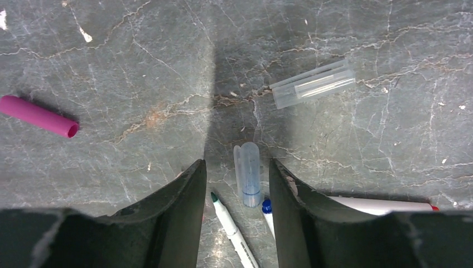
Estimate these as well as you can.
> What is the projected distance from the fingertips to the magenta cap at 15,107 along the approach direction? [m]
0.025 m.
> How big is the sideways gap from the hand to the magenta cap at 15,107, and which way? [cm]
Left by 13.3 cm.
